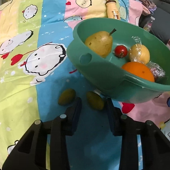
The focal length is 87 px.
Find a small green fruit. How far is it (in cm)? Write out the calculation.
Pixel: (95, 100)
Endpoints: (86, 92), (102, 109)
Apparent span = sqrt((102 - 86)^2 + (109 - 92)^2) = 23 px
Actual span: about 3.3 cm
Distance = focal length * actual span / apparent span = 87 * 3.3 / 23 = 12.5 cm
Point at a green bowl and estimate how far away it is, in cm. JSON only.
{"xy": [109, 76], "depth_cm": 6.7}
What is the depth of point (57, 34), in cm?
23.5
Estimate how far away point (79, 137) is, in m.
0.090
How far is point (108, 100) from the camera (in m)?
0.111
